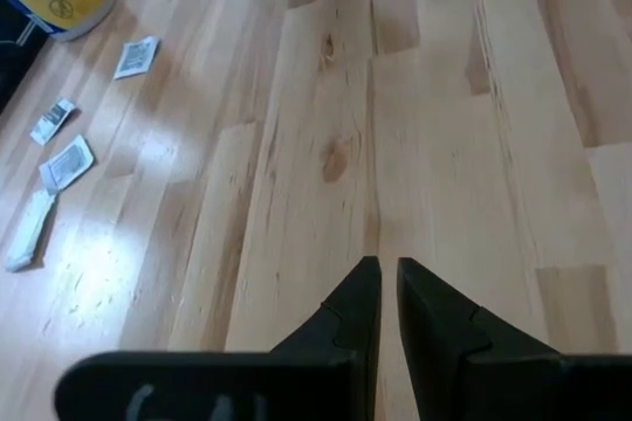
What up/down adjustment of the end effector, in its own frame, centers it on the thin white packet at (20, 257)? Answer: 93 mm down
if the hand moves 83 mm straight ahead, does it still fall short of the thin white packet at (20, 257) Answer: yes
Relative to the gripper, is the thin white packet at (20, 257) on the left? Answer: yes
